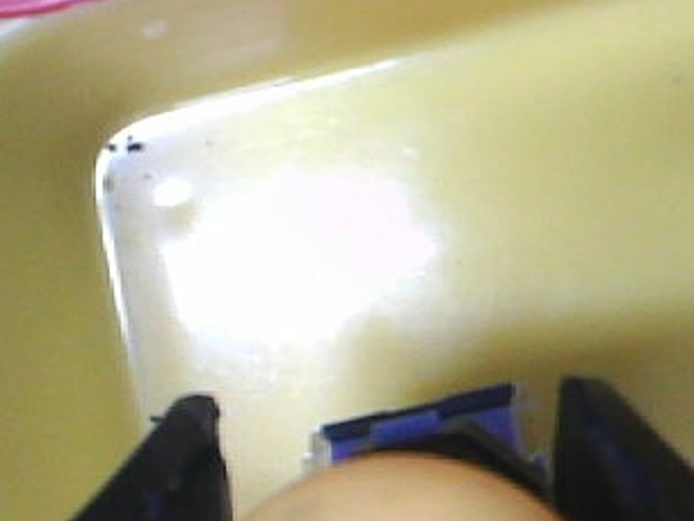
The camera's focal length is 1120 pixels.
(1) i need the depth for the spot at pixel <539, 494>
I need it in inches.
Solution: 4.5 inches
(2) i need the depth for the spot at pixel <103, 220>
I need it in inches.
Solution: 7.0 inches
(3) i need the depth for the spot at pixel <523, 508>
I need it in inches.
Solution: 4.0 inches
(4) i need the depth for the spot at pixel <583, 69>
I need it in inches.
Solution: 6.5 inches
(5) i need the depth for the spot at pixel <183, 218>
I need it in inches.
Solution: 6.9 inches
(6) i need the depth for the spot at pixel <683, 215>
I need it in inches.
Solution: 6.5 inches
